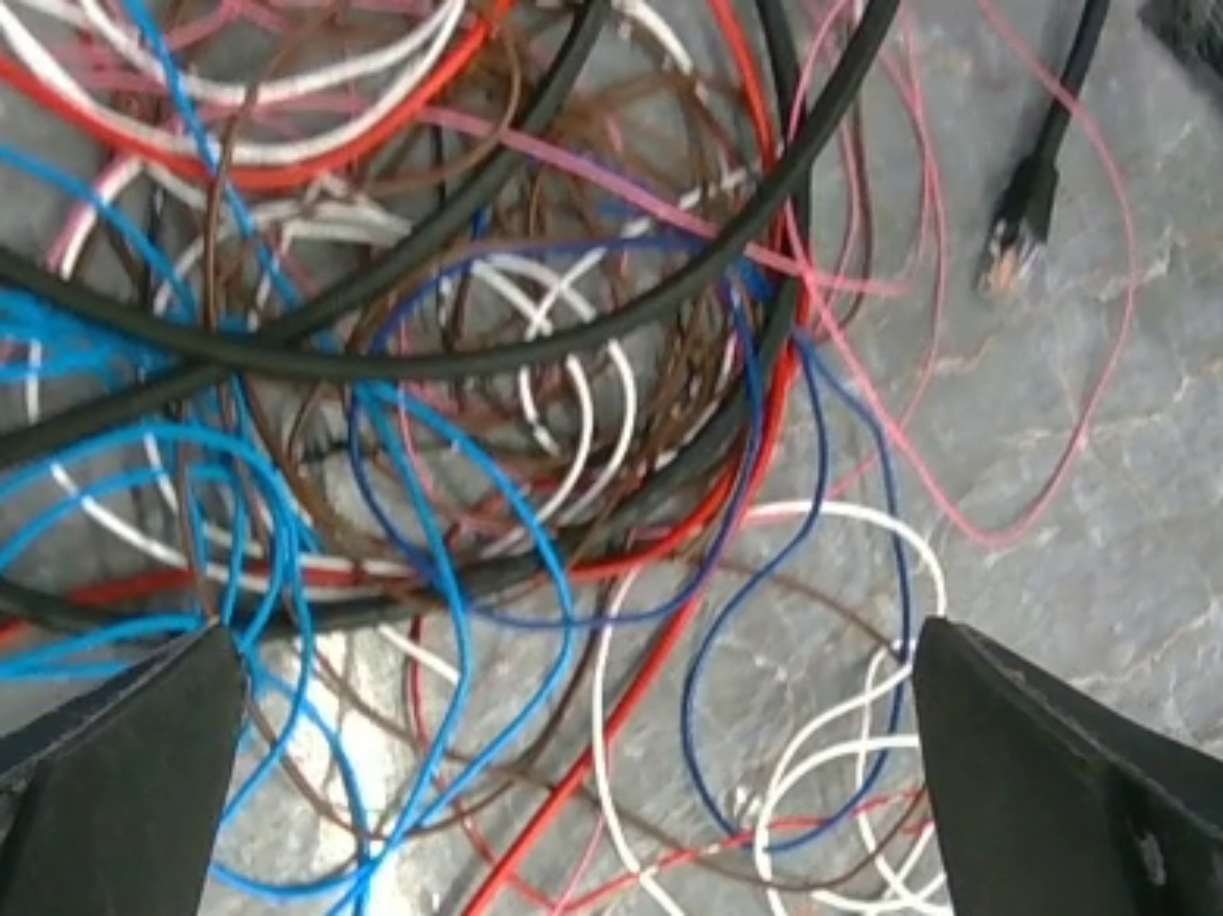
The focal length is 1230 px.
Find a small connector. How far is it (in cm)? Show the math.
Pixel: (1020, 227)
Edges: (999, 292), (1043, 161)
Size in pixels = √((1043 − 999)² + (292 − 161)²) = 138 px
Physical size ≈ 3.9 cm
Distance from the camera = focal length × physical size / size in pixels = 1230 × 3.9 / 138 = 34.8 cm
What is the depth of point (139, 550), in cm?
22.6
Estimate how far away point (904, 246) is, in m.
0.315
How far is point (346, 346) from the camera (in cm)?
23.2
